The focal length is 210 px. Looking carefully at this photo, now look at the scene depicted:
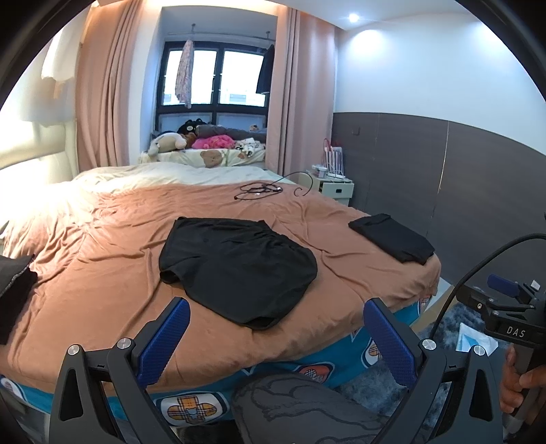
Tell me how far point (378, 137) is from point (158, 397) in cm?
203.4

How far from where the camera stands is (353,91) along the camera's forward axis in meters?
1.64

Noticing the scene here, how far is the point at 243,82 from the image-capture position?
215.0cm

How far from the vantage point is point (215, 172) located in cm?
148.6

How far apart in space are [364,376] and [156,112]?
2895 millimetres

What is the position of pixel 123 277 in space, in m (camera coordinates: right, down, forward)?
(-0.348, 0.095, 0.398)

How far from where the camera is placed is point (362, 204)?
183.5 centimetres

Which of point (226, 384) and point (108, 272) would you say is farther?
point (108, 272)

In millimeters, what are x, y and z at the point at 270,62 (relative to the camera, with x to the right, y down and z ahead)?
(-32, -1876, 1720)

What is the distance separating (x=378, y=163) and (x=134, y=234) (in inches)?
70.65

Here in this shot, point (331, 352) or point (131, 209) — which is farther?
point (131, 209)

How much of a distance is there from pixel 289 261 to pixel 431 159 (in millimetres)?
1398

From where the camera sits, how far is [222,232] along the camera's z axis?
655mm

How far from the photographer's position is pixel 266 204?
898 millimetres

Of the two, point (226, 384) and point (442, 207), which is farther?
point (442, 207)

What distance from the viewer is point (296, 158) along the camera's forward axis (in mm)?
1930

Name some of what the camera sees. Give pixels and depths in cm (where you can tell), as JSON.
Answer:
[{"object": "dark cloth", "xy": [14, 290]}, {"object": "brown bedsheet", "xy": [102, 273], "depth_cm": 38.9}, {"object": "folded black garment", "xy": [392, 243], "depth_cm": 63.3}]

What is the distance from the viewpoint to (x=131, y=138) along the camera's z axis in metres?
1.36
